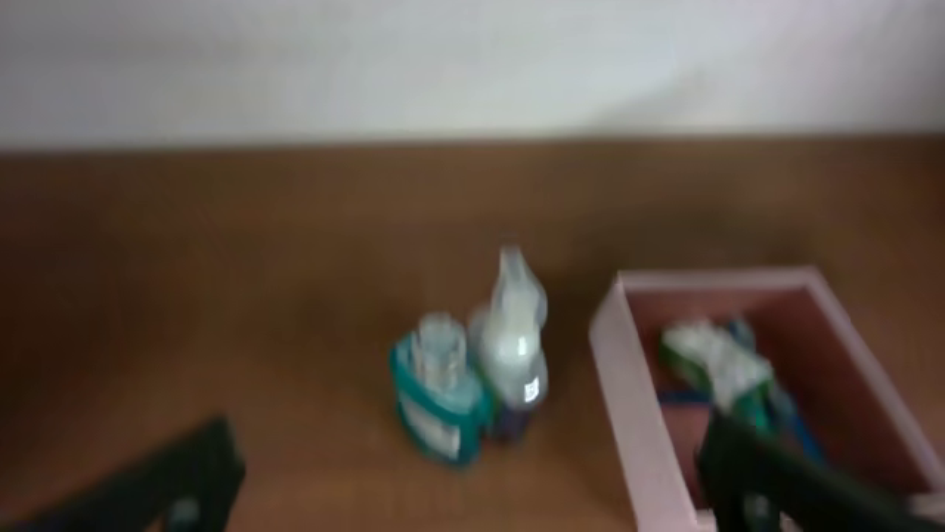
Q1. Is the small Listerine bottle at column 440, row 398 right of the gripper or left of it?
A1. Left!

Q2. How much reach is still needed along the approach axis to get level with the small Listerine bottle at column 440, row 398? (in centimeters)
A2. 16.2 centimeters from the fingertips.

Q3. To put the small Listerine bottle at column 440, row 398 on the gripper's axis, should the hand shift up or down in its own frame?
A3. Move down.

